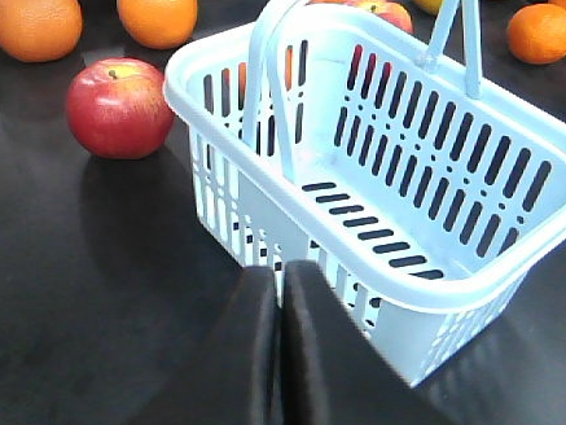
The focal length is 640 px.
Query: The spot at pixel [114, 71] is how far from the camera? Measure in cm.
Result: 55.3 centimeters.
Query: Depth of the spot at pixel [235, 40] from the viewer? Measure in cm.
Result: 47.6 centimeters.
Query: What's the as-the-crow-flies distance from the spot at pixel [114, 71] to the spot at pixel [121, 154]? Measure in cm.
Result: 7.4 centimeters.
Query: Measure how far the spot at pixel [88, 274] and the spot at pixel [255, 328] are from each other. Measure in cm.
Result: 43.2 centimeters.
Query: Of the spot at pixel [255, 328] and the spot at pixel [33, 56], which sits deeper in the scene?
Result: The spot at pixel [33, 56].
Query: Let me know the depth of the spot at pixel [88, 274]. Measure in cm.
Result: 49.8 centimeters.
